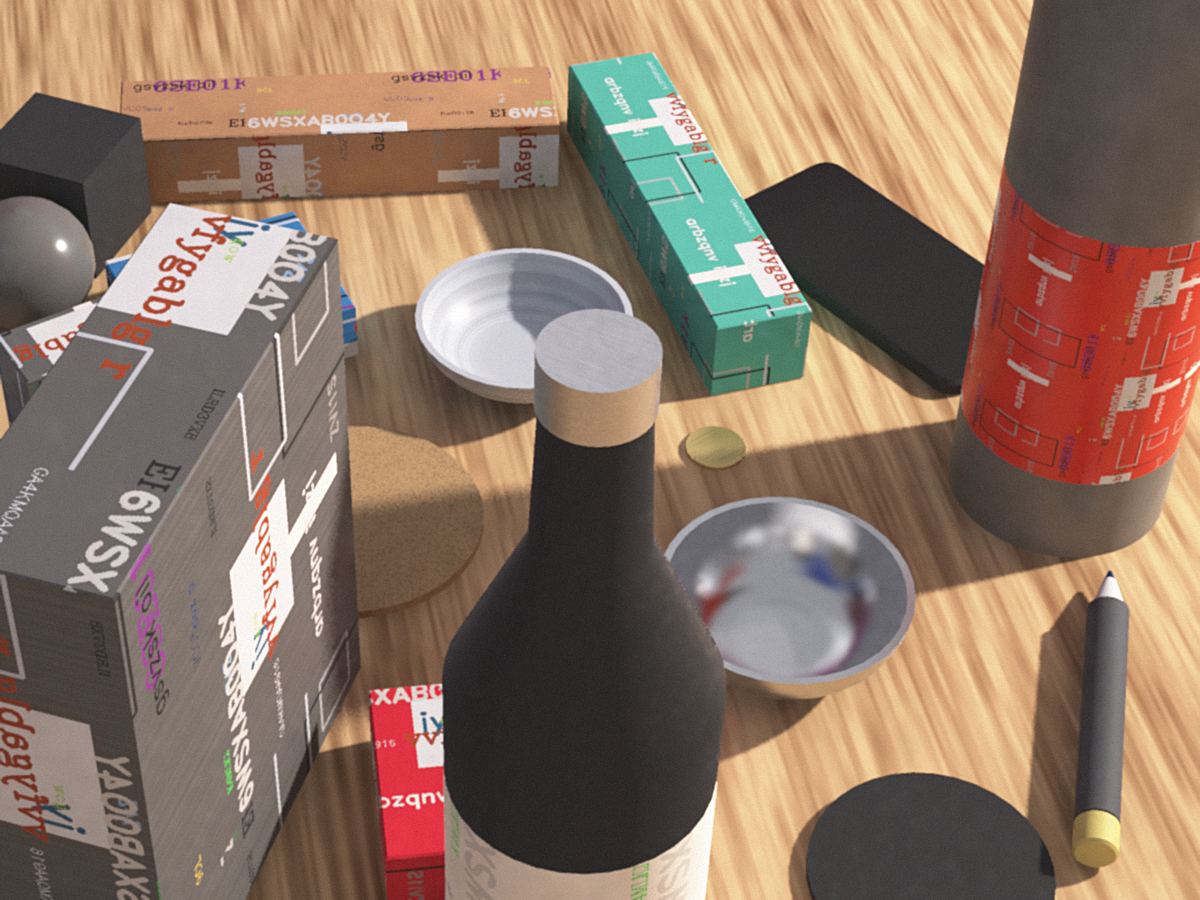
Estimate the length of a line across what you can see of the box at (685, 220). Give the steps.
Actual size ≈ 5.5 cm
Opposite edges: (632, 250), (738, 192)
Size in the image = √((738 − 632)² + (250 − 192)²) = 121 px
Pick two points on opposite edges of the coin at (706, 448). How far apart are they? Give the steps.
Actual size ≈ 2.5 cm
Opposite edges: (685, 448), (745, 448)
Size in the image = 745 − 685 = 60 px
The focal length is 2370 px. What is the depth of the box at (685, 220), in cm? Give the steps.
Distance = focal length × actual size / size in the image = 2370 × 5.5 / 121 = 107.7 cm
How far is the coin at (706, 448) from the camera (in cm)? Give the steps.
Distance = focal length × actual size / size in the image = 2370 × 2.5 / 60 = 98.8 cm
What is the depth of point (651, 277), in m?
1.045
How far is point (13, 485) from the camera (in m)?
0.655
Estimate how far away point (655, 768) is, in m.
0.609
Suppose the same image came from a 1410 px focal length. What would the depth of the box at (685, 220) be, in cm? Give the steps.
Distance = focal length × actual size / size in the image = 1410 × 5.5 / 121 = 64.1 cm
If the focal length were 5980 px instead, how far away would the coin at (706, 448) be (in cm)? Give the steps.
Distance = focal length × actual size / size in the image = 5980 × 2.5 / 60 = 249.2 cm
